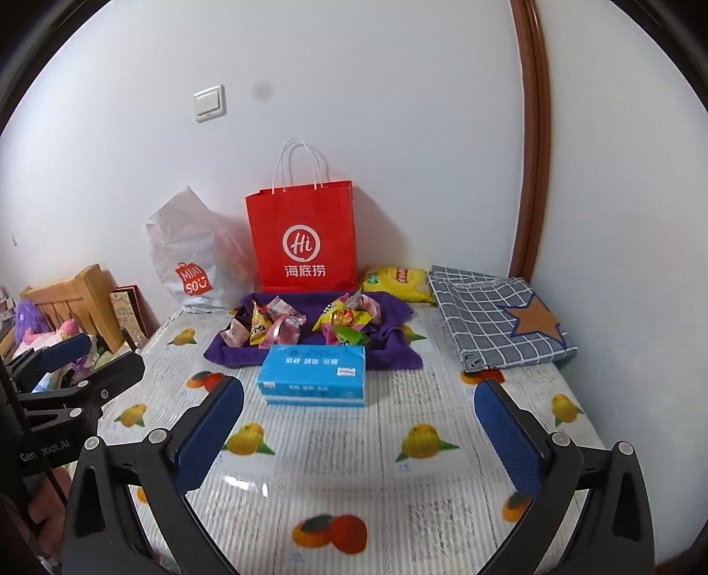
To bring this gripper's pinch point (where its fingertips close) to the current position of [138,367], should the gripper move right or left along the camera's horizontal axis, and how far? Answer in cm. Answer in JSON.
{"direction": "left", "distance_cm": 13.0}

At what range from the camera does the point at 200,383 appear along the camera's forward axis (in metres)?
0.42

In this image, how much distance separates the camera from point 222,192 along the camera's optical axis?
1.952 ft

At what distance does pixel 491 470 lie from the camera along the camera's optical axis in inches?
10.55

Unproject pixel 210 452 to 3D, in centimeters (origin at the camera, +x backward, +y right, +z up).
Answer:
(-7.3, -5.1, -5.2)

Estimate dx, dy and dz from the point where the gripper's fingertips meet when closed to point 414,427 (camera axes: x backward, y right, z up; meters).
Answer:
(-0.218, 0.076, -0.139)

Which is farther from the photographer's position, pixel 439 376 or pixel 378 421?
pixel 439 376

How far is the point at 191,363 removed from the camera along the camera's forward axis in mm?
462

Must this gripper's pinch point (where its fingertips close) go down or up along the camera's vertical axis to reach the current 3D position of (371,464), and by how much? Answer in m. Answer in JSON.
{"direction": "down", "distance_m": 0.167}

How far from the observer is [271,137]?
0.53 metres

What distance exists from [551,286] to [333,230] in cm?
53.3

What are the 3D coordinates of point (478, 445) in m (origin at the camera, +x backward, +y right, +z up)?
(-0.305, 0.159, -0.194)

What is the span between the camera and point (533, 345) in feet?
1.42

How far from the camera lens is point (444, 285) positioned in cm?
59.7

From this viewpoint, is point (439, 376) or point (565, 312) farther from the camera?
point (565, 312)

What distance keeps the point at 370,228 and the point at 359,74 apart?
0.39 meters

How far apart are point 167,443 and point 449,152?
26.86 inches

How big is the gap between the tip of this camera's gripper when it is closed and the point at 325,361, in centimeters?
26.8

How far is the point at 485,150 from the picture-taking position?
53.7cm

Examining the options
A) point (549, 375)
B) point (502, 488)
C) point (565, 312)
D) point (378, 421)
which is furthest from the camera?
point (565, 312)

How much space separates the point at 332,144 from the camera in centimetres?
54.4

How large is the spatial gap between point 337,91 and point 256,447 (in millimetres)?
691

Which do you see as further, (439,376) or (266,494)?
(439,376)

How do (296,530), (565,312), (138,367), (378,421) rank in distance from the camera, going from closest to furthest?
(138,367) → (296,530) → (378,421) → (565,312)

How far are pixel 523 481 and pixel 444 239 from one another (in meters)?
0.67

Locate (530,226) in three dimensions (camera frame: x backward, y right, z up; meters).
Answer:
(-0.595, 0.446, 0.195)

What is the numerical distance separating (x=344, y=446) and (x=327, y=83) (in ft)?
2.27
